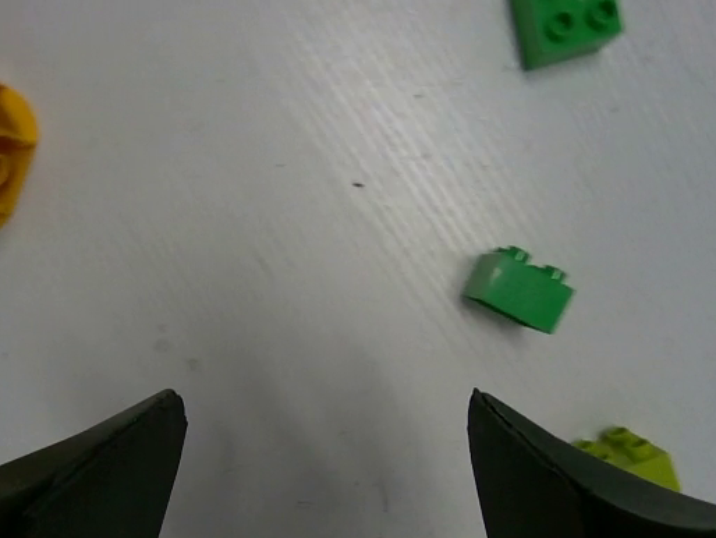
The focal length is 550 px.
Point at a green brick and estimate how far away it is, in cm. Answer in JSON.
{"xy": [557, 31], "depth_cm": 19.7}
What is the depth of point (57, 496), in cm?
8.3
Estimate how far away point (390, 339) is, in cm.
23.4
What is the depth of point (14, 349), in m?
0.232
